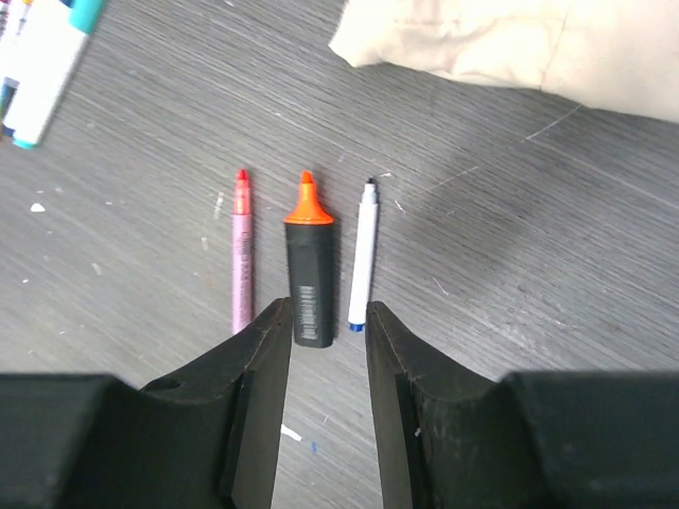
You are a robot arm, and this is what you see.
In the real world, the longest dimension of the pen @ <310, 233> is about 9.8 centimeters.
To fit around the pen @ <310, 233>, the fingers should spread 2.5 centimeters.
